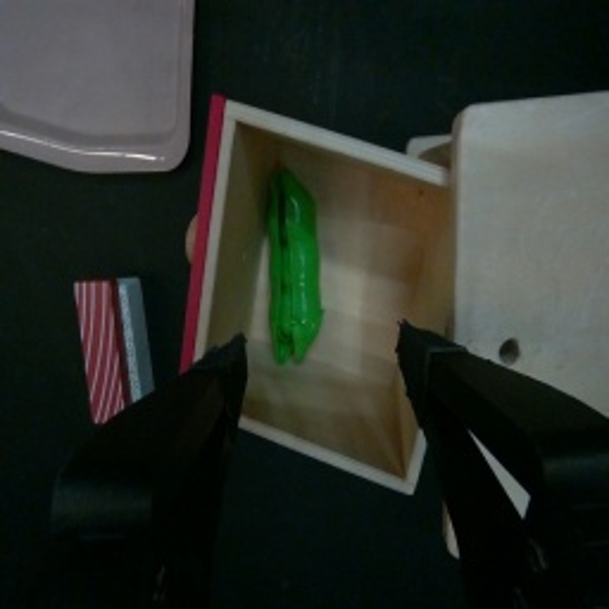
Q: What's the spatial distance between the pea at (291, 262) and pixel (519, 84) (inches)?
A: 6.5
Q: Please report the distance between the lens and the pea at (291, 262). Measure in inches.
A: 9.3
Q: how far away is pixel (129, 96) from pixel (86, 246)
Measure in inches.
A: 3.3
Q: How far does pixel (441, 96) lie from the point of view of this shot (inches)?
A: 9.3
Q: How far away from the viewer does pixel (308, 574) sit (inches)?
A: 11.4
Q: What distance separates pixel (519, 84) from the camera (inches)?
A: 9.1
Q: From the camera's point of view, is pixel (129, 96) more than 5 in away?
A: yes
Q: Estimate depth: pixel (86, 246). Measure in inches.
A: 10.4
